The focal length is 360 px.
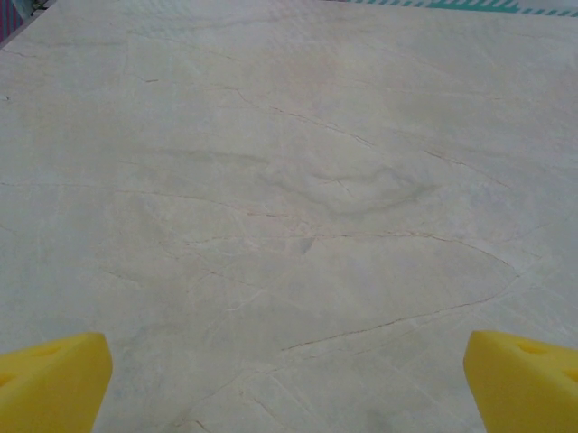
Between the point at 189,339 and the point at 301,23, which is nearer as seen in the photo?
the point at 189,339

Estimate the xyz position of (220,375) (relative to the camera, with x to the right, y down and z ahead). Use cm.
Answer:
(-2.5, 6.3, 14.0)

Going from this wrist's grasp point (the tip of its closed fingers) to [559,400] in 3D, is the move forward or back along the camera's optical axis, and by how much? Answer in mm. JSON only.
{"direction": "back", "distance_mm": 30}

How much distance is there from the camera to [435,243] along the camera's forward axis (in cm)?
17.9

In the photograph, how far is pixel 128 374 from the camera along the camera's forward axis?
0.457ft

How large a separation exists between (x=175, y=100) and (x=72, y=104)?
0.071 meters

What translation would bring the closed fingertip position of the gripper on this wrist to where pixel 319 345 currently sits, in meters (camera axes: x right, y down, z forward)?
(0.014, 0.018, 0.055)

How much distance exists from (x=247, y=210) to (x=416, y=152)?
112 mm

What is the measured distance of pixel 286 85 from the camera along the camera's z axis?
0.260m

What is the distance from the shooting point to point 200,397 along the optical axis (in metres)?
0.135

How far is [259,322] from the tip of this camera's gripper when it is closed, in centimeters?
6.2

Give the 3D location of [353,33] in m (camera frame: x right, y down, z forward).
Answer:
(0.061, -0.161, 0.309)

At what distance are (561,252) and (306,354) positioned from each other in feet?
0.459

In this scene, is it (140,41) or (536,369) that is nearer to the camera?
(536,369)

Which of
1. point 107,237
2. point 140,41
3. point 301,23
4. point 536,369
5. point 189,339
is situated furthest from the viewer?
point 301,23

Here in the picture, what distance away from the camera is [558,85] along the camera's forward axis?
0.266 meters

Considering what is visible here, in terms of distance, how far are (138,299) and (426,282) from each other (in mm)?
133

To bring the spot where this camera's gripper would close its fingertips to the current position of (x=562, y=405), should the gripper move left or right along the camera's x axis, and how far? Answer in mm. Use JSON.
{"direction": "right", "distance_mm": 49}

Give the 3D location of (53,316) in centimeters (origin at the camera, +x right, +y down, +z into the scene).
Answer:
(-10.0, 4.3, 15.3)

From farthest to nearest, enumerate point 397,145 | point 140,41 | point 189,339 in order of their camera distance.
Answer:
point 140,41 → point 397,145 → point 189,339

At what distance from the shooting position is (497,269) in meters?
0.170

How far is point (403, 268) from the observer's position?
170mm

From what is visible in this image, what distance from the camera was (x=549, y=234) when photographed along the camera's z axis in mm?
183

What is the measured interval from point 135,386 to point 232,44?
0.264 m

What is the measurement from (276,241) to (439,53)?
0.229 metres

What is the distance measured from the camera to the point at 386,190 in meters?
0.200

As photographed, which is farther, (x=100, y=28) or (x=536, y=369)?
(x=100, y=28)
